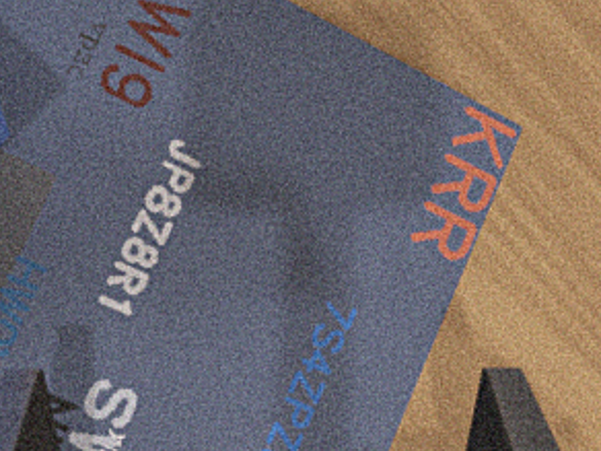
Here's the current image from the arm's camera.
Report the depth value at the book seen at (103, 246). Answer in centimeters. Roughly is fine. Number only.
18

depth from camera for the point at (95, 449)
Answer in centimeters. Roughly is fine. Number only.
17

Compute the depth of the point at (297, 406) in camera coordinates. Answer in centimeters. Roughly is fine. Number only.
18

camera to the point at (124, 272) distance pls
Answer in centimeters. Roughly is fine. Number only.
18

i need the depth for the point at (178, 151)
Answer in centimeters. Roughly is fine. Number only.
18

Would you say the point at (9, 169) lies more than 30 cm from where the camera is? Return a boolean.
false

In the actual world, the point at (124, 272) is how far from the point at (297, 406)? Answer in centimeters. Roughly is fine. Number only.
5

